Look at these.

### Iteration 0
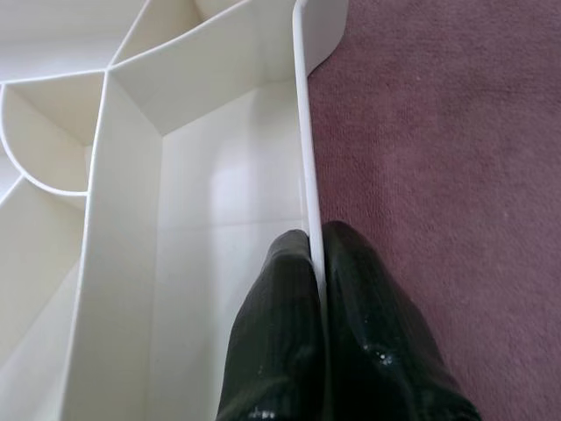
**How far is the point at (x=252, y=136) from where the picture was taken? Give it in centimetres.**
approximately 15.9 centimeters


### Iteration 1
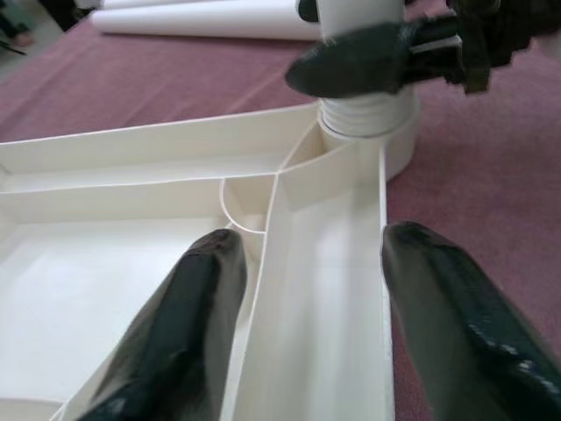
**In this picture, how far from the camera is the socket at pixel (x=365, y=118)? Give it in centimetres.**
approximately 19.0 centimeters

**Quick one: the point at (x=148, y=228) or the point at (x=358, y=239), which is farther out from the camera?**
the point at (x=148, y=228)

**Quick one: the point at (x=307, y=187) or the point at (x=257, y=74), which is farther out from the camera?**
the point at (x=257, y=74)

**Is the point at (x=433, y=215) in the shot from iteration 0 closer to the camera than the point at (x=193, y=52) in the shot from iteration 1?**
yep

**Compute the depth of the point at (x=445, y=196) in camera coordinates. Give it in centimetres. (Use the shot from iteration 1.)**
approximately 20.3 centimeters

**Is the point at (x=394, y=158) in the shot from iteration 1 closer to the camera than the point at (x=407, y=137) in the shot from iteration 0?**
nope

